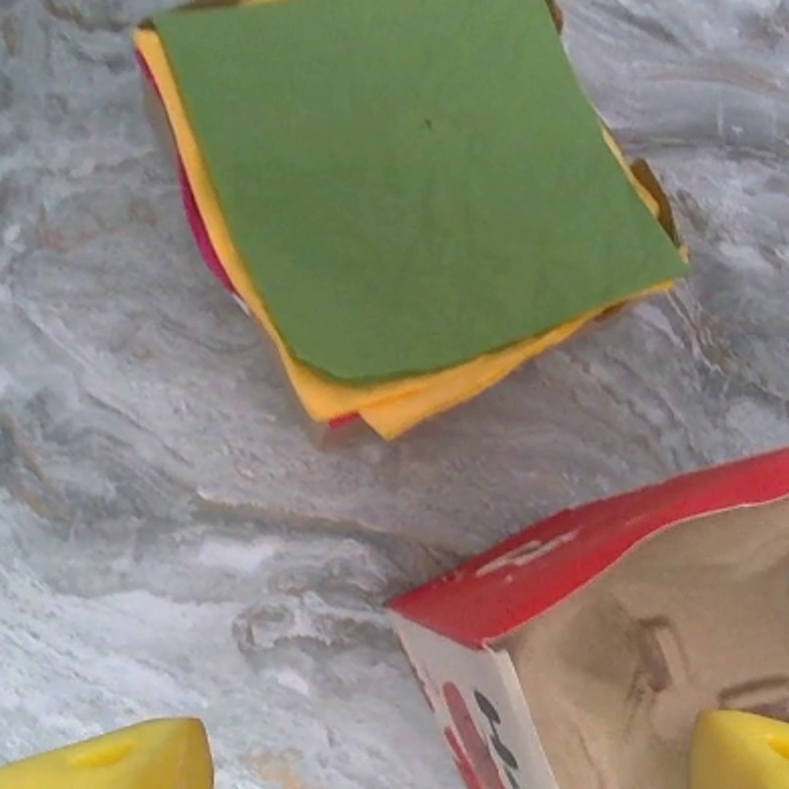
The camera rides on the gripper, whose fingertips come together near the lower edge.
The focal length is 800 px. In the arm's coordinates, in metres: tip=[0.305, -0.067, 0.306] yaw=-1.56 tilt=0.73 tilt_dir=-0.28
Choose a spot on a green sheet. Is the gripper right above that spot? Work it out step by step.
Green sheet: pixel (426, 158)
Going straight down, the gripper lands at: (292, 686)
Gap right in the image: about 0.049 m
Gap up in the image: about 0.244 m
Image right, in the arm's axes = (cos(yaw), sin(yaw)) = (cos(-1.56), sin(-1.56)) = (0.011, -1.000)
Image up, in the arm's axes = (-sin(yaw), cos(yaw)) = (1.000, 0.011)
Move = gap right * image right + gap up * image up = 0.049 * (0.011, -1.000) + 0.244 * (1.000, 0.011) = (0.245, -0.046) m
Goal = tip + move = (0.305, -0.067) + (0.245, -0.046) = (0.550, -0.113) m
Length of the move = sqrt(0.245^2 + (-0.046)^2) = 0.249 m
Lined up (within 0.02 m)? 0.249 >= 0.02, so no
